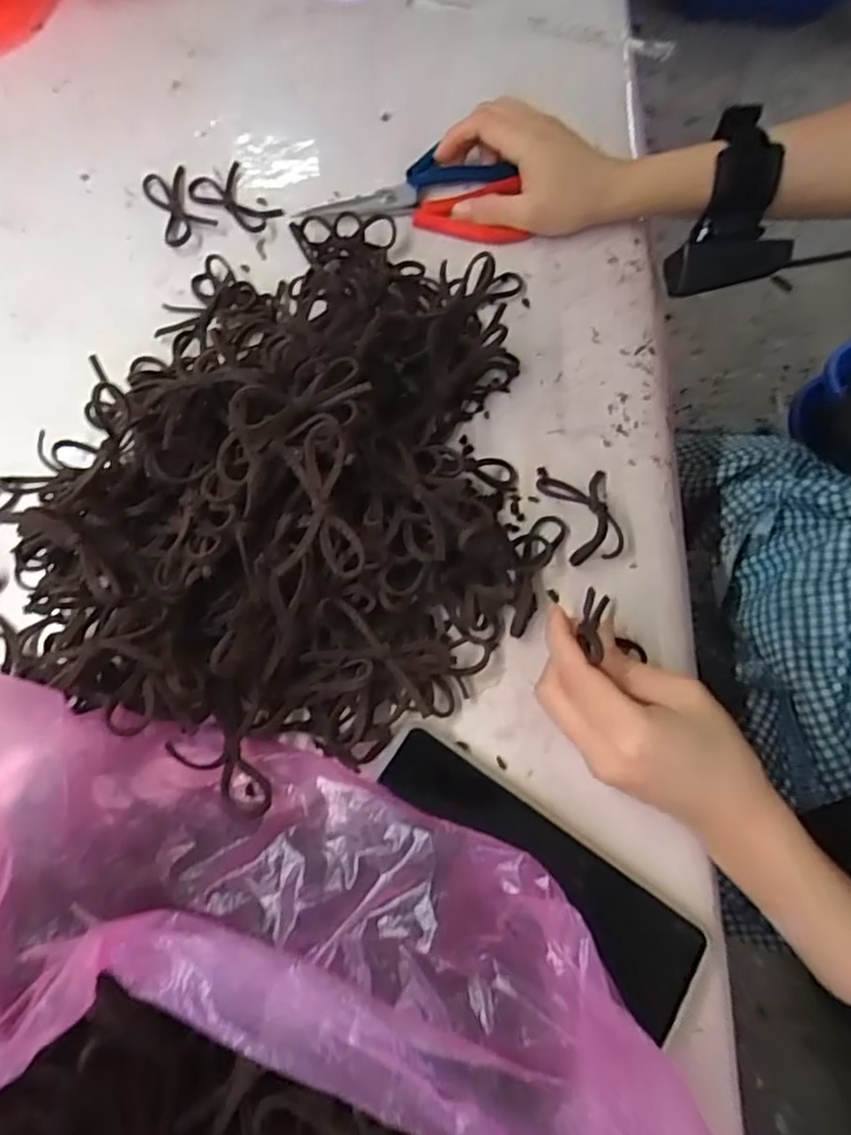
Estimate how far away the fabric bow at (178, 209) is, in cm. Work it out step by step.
Edge pixels: (147, 174), (187, 243)
Physical size across the line of sight ≈ 5.7 cm
Size in the image = √((187 - 147)² + (243 - 174)²) = 80 px
Focal length ≈ 610 px
Depth = focal length × physical size / size in the image = 610 × 5.7 / 80 = 43.5 cm
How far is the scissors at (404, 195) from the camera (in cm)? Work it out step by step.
Edge pixels: (302, 212), (524, 238)
Physical size across the line of sight ≈ 15.4 cm
Size in the image = √((524 - 302)² + (238 - 212)²) = 224 px
Depth = focal length × physical size / size in the image = 610 × 15.4 / 224 = 41.9 cm
